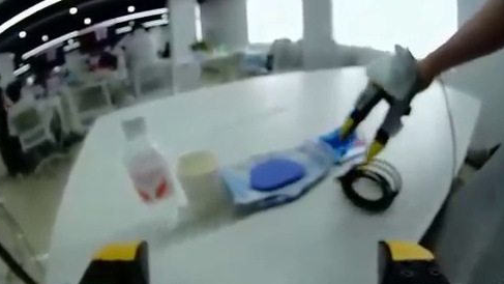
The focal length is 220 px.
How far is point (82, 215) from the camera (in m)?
0.317
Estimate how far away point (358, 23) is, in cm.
227.6
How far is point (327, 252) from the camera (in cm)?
26.0
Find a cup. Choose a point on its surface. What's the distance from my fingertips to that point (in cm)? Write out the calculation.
Where the fingertips would meet: pixel (255, 237), depth ≈ 12.4 cm
Cup: pixel (206, 193), depth ≈ 31.4 cm
Forward = object depth − fingertip depth = 31.4 − 12.4 = 19.0 cm
Right of the fingertips ≈ -7.7 cm
Down from the fingertips ≈ 1.0 cm
Distance = √(forward² + right² + down²) = √(19.0² + (-7.7)² + 1.0²) = 20.5 cm
